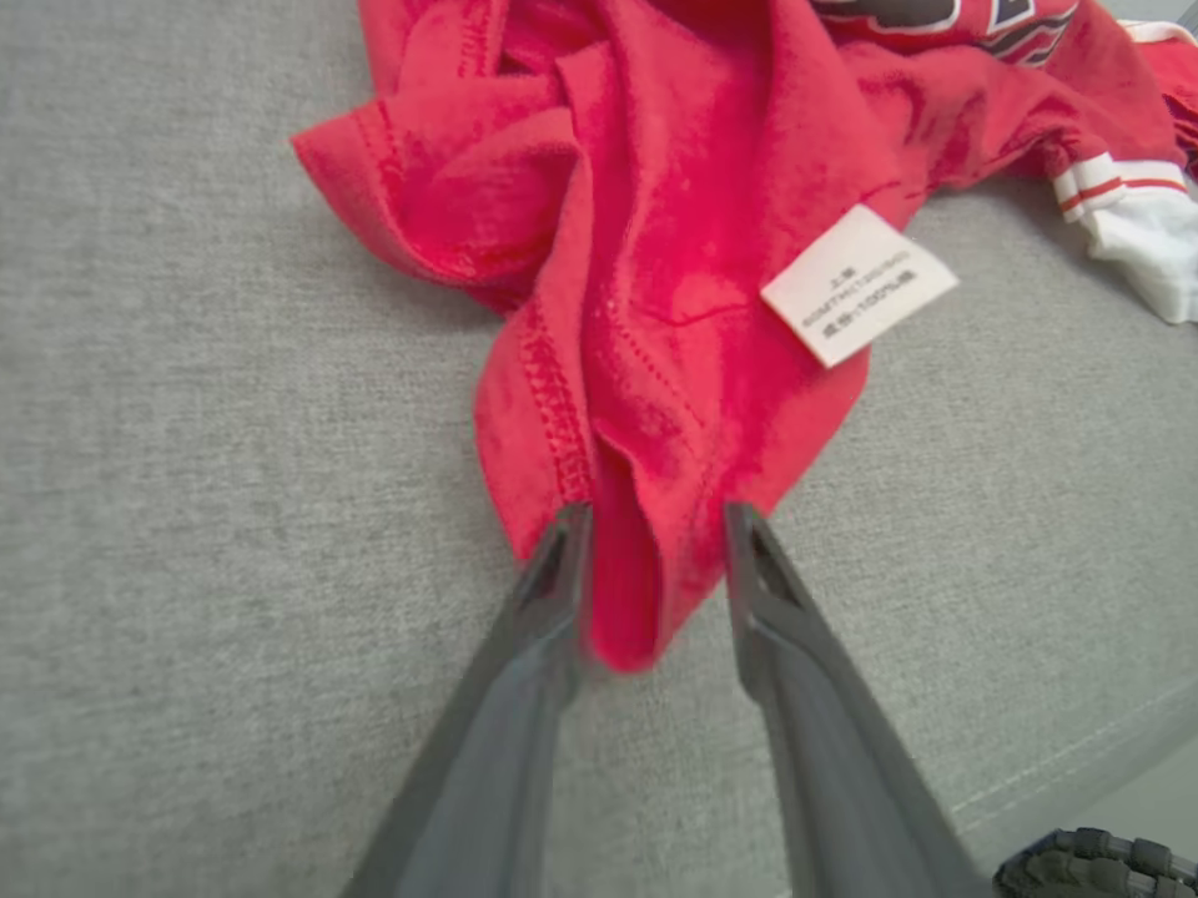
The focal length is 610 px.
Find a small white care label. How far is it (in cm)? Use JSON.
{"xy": [864, 276], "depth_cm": 11.2}
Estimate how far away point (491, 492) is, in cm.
11.0
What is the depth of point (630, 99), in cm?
13.4
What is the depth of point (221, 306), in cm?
10.8
